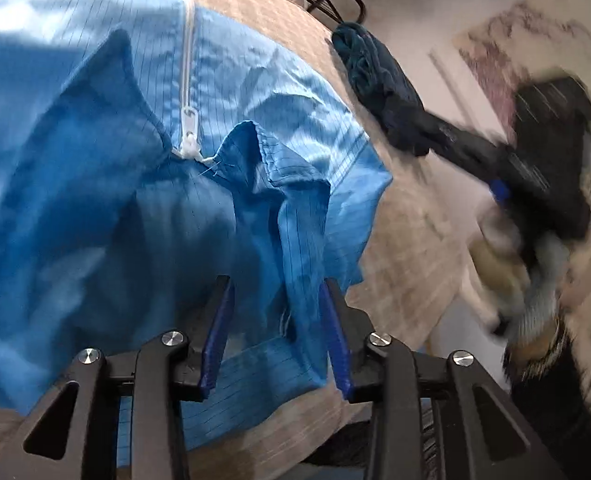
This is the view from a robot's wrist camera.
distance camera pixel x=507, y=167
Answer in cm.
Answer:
Roughly 13.0 centimetres
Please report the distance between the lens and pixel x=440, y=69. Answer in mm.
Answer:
Roughly 1038 millimetres
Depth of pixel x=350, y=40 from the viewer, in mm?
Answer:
Roughly 441 millimetres
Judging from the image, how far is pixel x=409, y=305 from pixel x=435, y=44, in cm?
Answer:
Roughly 133.4 centimetres
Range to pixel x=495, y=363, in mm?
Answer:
Roughly 977 millimetres
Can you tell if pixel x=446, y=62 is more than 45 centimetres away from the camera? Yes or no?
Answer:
Yes
